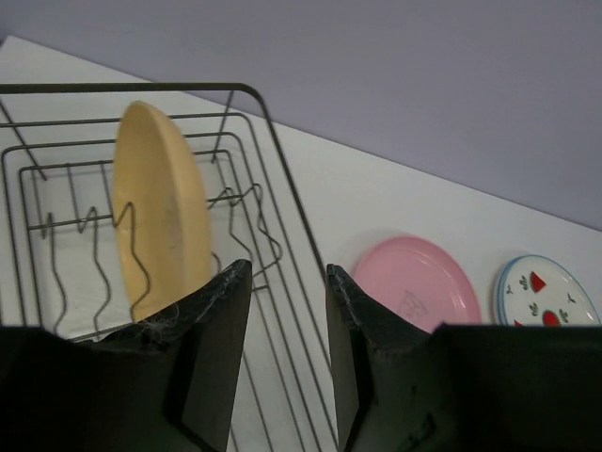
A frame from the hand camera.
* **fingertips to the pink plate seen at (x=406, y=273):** 37.8 centimeters
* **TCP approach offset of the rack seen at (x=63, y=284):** 9.5 centimeters
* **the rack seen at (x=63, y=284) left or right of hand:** Left
